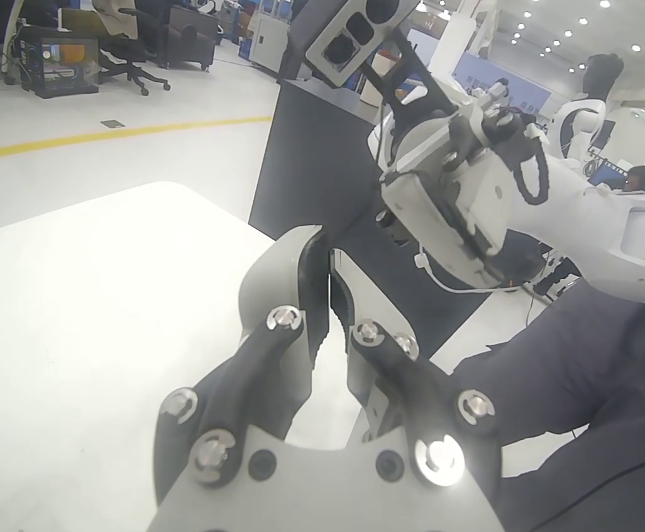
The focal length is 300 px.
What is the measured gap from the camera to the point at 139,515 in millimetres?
267

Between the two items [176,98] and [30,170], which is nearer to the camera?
[30,170]

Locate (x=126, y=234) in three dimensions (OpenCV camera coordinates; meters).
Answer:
(-0.341, -0.054, 0.518)

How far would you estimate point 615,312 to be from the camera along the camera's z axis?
1.564 feet

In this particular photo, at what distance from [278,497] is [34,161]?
2275mm

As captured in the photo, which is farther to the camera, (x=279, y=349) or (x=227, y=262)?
(x=227, y=262)

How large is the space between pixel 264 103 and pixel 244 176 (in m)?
2.181

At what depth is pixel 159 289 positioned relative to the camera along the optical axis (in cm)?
46.1

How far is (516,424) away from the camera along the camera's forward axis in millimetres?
648

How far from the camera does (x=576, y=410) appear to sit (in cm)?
55.1

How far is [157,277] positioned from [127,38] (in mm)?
3281

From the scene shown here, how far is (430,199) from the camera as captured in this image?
0.382 feet

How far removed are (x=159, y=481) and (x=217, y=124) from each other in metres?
3.254

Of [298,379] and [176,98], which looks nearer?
[298,379]

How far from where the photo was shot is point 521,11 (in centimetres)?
506.5

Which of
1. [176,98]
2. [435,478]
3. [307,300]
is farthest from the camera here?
[176,98]

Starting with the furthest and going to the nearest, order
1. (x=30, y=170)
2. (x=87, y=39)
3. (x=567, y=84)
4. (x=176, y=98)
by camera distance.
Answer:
(x=567, y=84) → (x=176, y=98) → (x=87, y=39) → (x=30, y=170)

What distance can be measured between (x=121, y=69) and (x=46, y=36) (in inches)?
31.01

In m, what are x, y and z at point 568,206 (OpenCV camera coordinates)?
(0.248, -0.060, 0.286)

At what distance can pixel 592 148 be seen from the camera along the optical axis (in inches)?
70.30

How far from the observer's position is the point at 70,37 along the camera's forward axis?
2102mm

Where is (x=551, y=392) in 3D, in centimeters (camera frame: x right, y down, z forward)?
(45.9, 25.4, 57.7)

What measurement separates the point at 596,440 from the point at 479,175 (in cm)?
64.4
